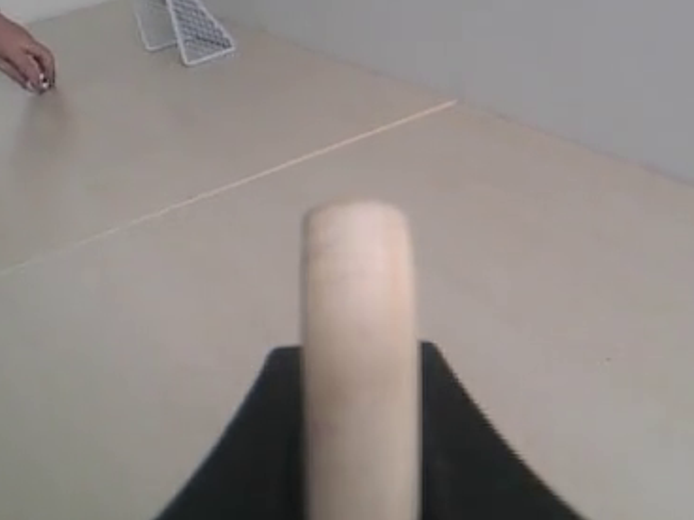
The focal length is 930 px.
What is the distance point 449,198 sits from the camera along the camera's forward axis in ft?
2.643

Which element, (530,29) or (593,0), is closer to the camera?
(593,0)

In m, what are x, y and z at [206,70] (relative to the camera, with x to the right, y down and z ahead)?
(-0.210, -0.282, 1.365)

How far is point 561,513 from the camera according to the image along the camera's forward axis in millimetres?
85

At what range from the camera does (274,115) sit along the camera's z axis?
1109 millimetres

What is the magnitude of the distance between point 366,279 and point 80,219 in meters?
0.901

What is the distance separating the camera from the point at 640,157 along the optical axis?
783 mm

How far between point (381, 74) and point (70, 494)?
73.3 centimetres

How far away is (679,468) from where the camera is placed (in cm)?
48.3

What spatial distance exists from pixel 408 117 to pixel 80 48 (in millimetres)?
955

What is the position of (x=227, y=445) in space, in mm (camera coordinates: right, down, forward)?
(-12, 19, 100)

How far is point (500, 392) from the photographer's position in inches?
22.17

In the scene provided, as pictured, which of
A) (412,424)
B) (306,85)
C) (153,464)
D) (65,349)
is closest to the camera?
(412,424)

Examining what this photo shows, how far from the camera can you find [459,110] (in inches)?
39.12

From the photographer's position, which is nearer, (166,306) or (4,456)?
(4,456)

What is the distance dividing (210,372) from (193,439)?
0.069 meters

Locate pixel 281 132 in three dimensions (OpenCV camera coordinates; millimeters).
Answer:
(-74, -145, 1048)

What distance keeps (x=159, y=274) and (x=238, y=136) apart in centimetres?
32.0

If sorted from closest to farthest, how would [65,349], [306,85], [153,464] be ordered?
[153,464]
[65,349]
[306,85]

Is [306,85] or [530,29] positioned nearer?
[530,29]

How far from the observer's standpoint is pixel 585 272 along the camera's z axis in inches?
25.91

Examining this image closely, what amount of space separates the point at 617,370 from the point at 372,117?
0.534m

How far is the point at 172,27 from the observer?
146.1 cm
